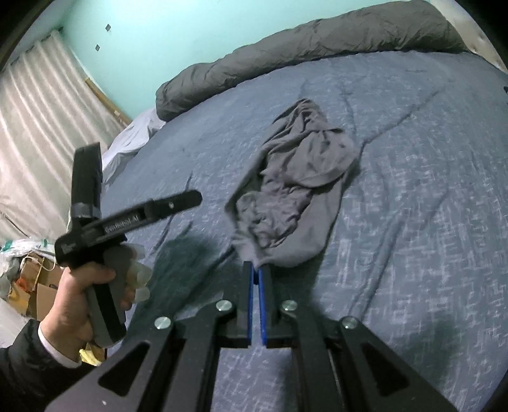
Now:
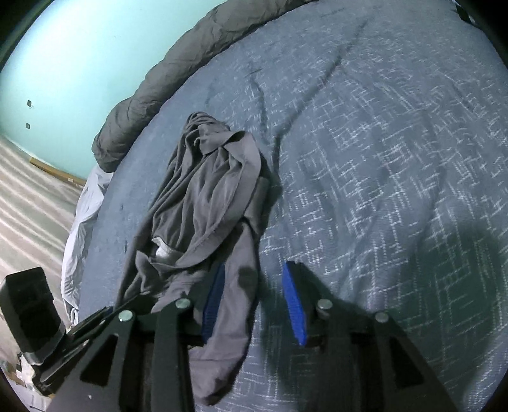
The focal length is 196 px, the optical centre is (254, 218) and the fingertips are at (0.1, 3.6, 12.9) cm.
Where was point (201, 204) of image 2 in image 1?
[315, 155]
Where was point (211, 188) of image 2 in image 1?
[321, 149]
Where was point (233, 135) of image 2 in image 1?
[335, 128]
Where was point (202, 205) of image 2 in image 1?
[316, 156]
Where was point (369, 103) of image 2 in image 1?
[420, 146]
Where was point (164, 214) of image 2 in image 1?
[275, 154]
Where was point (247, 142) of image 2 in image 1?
[343, 137]
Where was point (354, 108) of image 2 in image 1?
[411, 145]
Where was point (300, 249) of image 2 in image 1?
[367, 202]
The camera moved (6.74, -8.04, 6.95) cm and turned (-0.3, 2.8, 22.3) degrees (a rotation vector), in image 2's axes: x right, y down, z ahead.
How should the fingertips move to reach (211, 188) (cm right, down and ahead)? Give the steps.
Same point in image 1: (321, 149)
Lens distortion: small
Without the rotation = (321, 149) rotated by (0.3, -2.8, -22.3) degrees = (280, 130)
Parallax in x = 280 - 211 = 69 px
Pixels from centre = 280 - 254 = 26 px
Depth = (focal length * move right - pixels from centre * move ahead) / parallax = (196 * 6.74 - 26 * 6.95) / 69 = (1321.04 - 180.7) / 69 = 1140.34 / 69 = 16.5 cm
Right of the camera = (x - centre x) * depth / focal length = (211 - 254) * 16.5 / 196 = -3.6 cm
Down from the camera = (y - centre y) * depth / focal length = (188 - 218) * 16.5 / 196 = -2.5 cm
From the fingertips = (right, down, depth) - fingertips = (-3.6, -2.5, 16.5) - (0.1, 3.6, 12.9) = (-3.7, -6.1, 3.6) cm
Between the fingers? no
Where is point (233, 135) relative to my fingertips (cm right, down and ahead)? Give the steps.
Same point in image 1: (335, 128)
Lens distortion: too large to triangulate
Estimated depth ~ 18.2 cm
Right of the camera ~ -2.1 cm
Down from the camera ~ -8.3 cm
From the fingertips = (right, down, depth) - fingertips = (-2.1, -8.3, 18.2) - (0.1, 3.6, 12.9) = (-2.2, -11.9, 5.3) cm
Between the fingers? no
